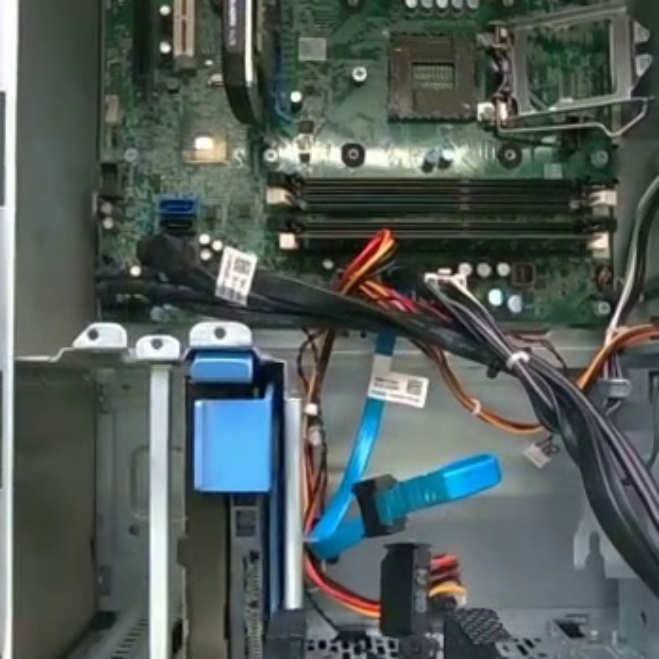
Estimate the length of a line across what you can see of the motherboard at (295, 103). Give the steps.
Physical size ~ 24.4 cm
Edges: (105, 98), (634, 112)
Size in the image = sqrt((634 - 105)**2 + (112 - 98)**2) = 529 px
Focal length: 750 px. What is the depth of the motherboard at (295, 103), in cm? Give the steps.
Depth = focal length * physical size / size in the image = 750 * 24.4 / 529 = 34.6 cm
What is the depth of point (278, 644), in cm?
13.9
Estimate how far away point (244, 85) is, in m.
0.290
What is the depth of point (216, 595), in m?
0.217
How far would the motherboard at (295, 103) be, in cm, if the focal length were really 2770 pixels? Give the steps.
Depth = focal length * physical size / size in the image = 2770 * 24.4 / 529 = 127.8 cm
